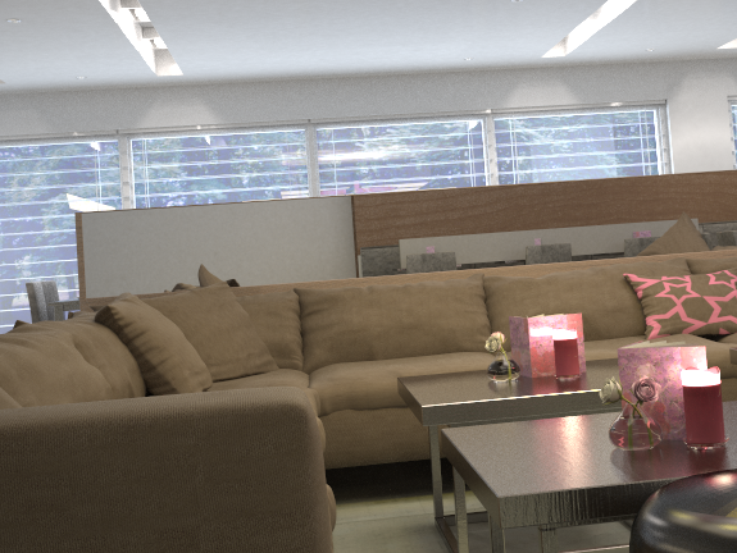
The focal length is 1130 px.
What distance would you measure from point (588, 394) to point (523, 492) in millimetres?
1070

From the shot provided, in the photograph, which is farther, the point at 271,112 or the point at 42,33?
the point at 271,112

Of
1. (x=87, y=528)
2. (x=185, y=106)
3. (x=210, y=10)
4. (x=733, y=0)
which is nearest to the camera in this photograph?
(x=87, y=528)

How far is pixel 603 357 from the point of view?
11.9 ft

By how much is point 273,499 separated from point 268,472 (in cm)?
3

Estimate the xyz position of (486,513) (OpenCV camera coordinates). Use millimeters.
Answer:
(333, 664, 3220)

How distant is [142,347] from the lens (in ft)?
10.4

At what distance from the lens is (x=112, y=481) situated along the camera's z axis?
1168 millimetres

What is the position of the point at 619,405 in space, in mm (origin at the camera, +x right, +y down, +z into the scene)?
(593, 304, 2668)

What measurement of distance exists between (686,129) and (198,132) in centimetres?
478

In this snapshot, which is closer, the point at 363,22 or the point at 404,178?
the point at 363,22

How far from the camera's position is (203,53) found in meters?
9.16

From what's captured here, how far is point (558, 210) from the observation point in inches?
174

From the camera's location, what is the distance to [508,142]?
1109cm

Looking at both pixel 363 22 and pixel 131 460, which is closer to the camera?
pixel 131 460

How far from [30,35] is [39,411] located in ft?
24.3

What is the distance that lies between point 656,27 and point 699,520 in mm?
8426

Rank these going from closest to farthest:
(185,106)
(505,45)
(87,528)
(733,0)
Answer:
(87,528) < (733,0) < (505,45) < (185,106)

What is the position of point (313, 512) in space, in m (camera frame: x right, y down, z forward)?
(-0.06, 0.24, 1.20)

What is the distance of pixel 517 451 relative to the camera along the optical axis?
6.44 feet

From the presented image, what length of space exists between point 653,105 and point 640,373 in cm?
962

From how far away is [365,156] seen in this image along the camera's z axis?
36.1 feet

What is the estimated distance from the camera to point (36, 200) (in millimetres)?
10827
